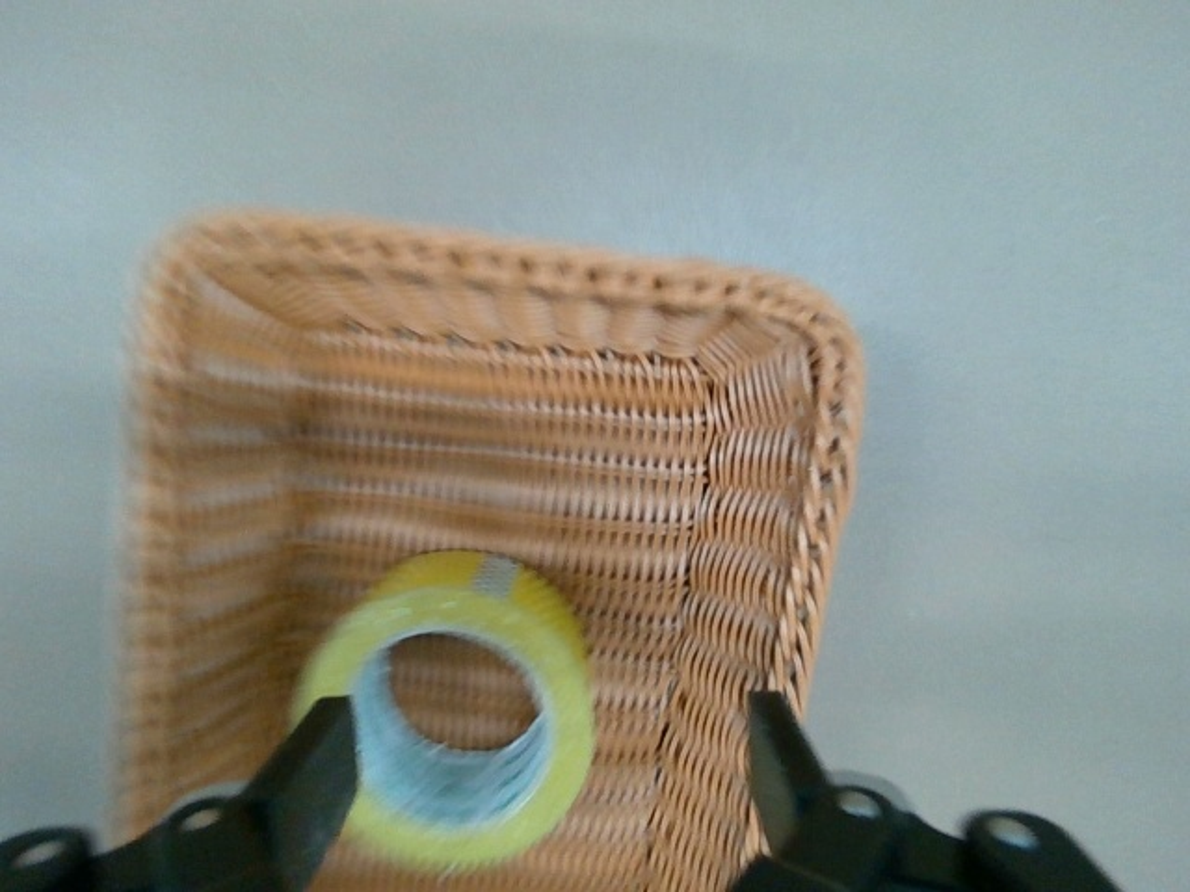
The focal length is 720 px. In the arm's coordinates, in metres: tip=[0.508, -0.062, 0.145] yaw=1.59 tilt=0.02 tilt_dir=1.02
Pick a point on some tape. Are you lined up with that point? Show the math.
Tape: pixel (450, 707)
Going straight down, the gripper lands at: (566, 551)
Offset right in the image: about -0.050 m
Offset up in the image: about -0.068 m
Image right, in the arm's axes = (cos(yaw), sin(yaw)) = (cos(1.59), sin(1.59)) = (-0.019, 1.000)
Image up, in the arm's axes = (-sin(yaw), cos(yaw)) = (-1.000, -0.019)
Move = offset right * image right + offset up * image up = -0.050 * (-0.019, 1.000) + (-0.068) * (-1.000, -0.019) = (0.069, -0.049) m
Goal = tip + move = (0.508, -0.062) + (0.069, -0.049) = (0.577, -0.111) m
Length of the move = sqrt(0.069^2 + (-0.049)^2) = 0.085 m
Lined up (within 0.02 m)? 0.085 >= 0.02, so no
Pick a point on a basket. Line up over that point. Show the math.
Basket: pixel (763, 467)
Going straight down, the gripper lands at: (566, 551)
Offset right in the image: about 0.074 m
Offset up in the image: about 0.040 m
Image right, in the arm's axes = (cos(yaw), sin(yaw)) = (cos(1.59), sin(1.59)) = (-0.019, 1.000)
Image up, in the arm's axes = (-sin(yaw), cos(yaw)) = (-1.000, -0.019)
Move = offset right * image right + offset up * image up = 0.074 * (-0.019, 1.000) + 0.040 * (-1.000, -0.019) = (-0.041, 0.073) m
Goal = tip + move = (0.508, -0.062) + (-0.041, 0.073) = (0.467, 0.011) m
Length of the move = sqrt((-0.041)^2 + 0.073^2) = 0.084 m
Lined up before moving (within 0.02 m)? 0.084 >= 0.02, so no
